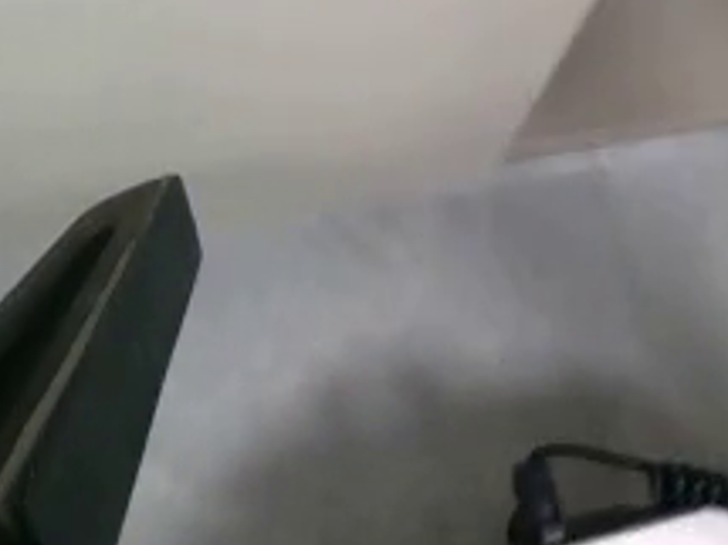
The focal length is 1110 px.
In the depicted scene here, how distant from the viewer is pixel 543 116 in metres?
0.738

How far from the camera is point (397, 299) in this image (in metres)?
0.831

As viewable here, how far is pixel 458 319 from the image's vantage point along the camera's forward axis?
834 millimetres

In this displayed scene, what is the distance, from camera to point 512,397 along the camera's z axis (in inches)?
32.45

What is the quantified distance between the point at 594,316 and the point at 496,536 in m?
0.186

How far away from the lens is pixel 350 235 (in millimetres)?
840

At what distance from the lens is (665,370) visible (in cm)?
84.4

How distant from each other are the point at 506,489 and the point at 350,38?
0.418 m

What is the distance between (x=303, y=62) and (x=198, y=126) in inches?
3.06

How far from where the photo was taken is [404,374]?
81.9 cm

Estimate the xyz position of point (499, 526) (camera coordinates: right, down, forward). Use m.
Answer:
(0.101, 0.186, 0.798)

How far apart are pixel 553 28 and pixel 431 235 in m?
0.333

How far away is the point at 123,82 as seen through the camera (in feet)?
1.648

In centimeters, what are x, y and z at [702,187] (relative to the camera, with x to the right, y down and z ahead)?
(28.4, -7.1, 88.9)

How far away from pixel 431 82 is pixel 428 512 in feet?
1.161

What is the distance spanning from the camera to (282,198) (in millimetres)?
715

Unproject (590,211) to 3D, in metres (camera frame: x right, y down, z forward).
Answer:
(0.184, -0.049, 0.870)

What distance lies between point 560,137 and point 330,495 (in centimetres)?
30.0
